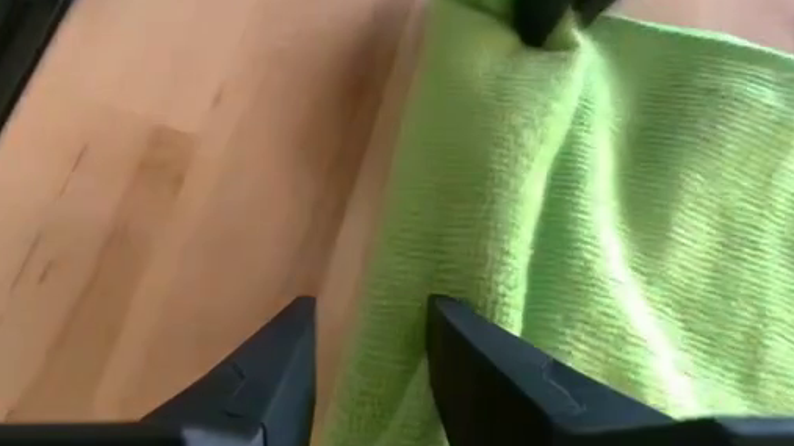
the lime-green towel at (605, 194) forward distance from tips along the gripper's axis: 0.03 m
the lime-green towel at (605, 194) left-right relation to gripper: right
